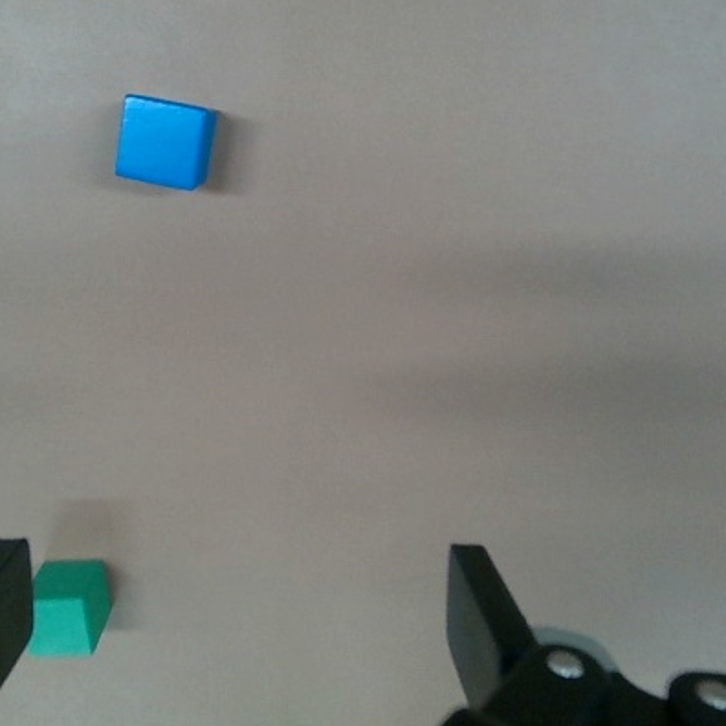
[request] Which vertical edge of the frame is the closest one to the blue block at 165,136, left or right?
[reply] left
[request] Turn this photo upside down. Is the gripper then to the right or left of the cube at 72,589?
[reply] left
